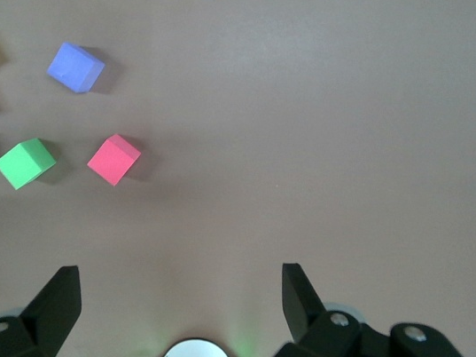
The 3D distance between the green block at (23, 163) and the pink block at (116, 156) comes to 6in.
